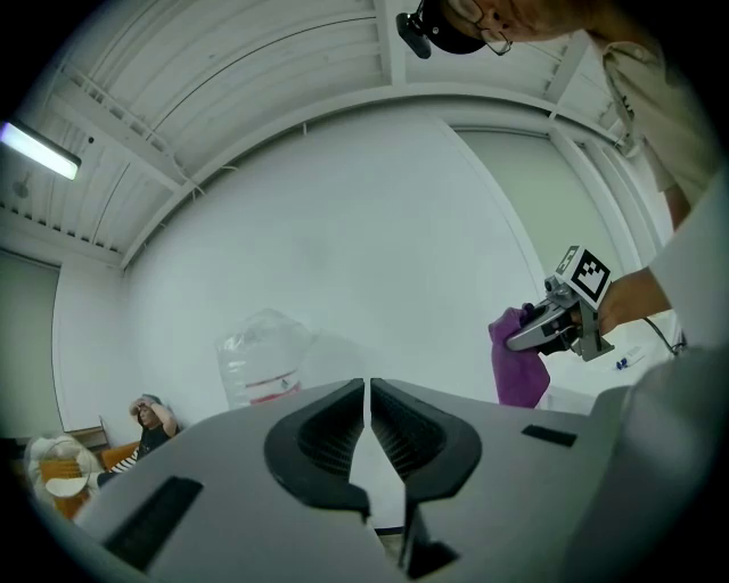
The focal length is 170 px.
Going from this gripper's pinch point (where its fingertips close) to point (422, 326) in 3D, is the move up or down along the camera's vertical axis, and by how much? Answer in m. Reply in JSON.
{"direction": "down", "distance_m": 0.089}

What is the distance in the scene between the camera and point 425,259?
710 millimetres

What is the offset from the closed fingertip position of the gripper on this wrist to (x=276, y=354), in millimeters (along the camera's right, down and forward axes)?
(-268, 135, 347)

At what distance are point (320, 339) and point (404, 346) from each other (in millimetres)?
352

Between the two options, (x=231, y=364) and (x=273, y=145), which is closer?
(x=231, y=364)

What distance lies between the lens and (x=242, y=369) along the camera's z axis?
1.276 feet

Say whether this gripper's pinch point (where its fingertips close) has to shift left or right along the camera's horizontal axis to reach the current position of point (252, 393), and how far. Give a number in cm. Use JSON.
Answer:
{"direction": "left", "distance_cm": 31.0}

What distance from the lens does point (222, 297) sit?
82.6cm

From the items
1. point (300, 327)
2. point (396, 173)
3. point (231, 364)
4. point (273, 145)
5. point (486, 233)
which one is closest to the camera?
point (231, 364)

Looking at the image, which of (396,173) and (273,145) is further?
(273,145)

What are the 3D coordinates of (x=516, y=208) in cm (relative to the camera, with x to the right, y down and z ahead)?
(83.3, -45.1, 70.6)

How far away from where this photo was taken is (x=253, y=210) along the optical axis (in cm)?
91.0

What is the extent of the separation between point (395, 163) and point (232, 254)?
1.086 metres

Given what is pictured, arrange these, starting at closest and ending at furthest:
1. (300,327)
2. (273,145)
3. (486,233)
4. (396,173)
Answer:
(300,327)
(486,233)
(396,173)
(273,145)

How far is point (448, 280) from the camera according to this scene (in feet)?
2.232

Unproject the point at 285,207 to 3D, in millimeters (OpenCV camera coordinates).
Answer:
(-449, -472, 869)

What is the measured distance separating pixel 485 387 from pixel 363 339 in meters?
0.561

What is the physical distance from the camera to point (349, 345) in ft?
2.249

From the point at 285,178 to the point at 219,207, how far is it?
597 mm

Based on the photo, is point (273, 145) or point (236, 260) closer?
point (236, 260)

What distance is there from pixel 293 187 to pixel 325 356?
0.959 meters

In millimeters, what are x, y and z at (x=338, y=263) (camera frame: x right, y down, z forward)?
(-115, -123, 758)

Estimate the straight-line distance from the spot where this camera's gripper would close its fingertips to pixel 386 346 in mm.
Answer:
586

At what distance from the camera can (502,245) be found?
67.4 cm

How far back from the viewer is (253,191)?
3.106 ft

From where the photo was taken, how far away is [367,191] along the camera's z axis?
812 millimetres

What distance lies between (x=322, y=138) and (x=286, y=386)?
1.457 m
